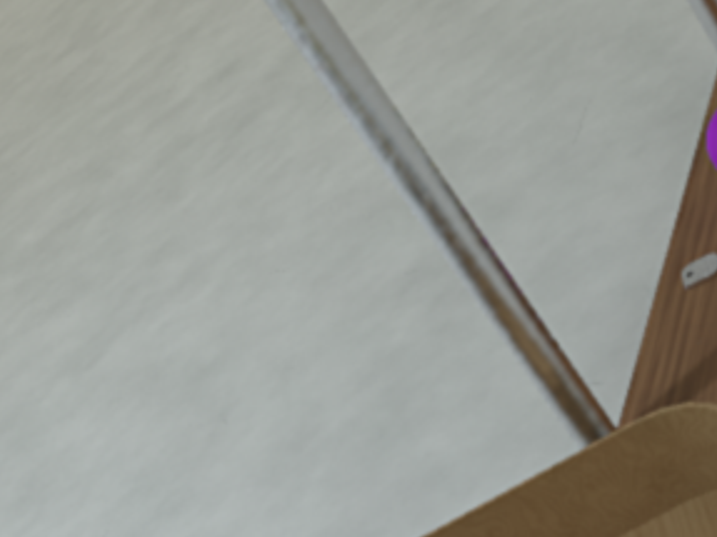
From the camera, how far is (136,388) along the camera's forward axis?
45.19 inches

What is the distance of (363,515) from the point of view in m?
0.831

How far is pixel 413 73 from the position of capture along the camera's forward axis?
4.384 ft

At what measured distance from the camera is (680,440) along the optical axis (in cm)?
66.8

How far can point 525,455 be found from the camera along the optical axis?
0.788 metres

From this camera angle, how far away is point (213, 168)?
1449 mm

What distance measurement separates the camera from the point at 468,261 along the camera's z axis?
2.213 ft
